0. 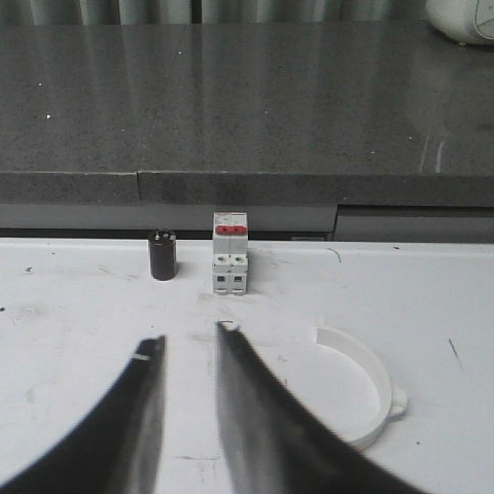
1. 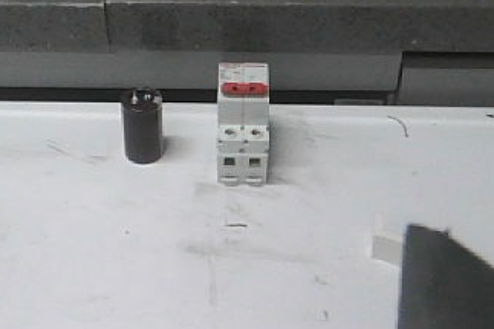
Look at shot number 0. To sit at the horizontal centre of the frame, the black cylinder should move right.
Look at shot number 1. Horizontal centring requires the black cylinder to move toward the right.
